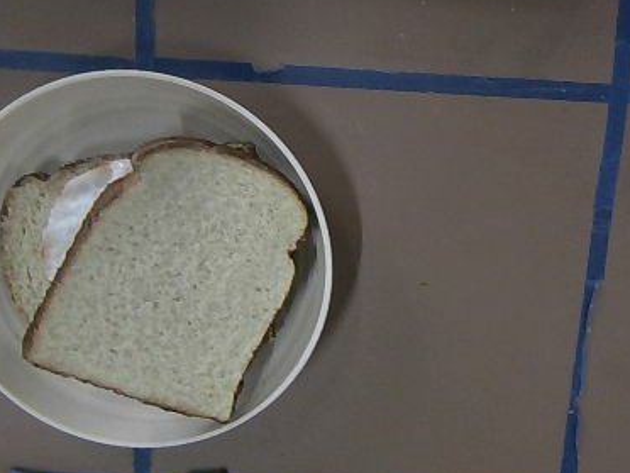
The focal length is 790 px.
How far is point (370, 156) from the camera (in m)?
0.416
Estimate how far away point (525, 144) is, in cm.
41.4
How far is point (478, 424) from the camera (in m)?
0.446
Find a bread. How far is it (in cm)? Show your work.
Location: (168, 292)
Edge pixels: (119, 392), (235, 149)
Size in the image = sqrt((235 - 119)**2 + (392 - 149)**2) = 269 px
Actual size ~ 13.6 cm
Distance from the camera = focal length * actual size / size in the image = 790 * 13.6 / 269 = 39.9 cm
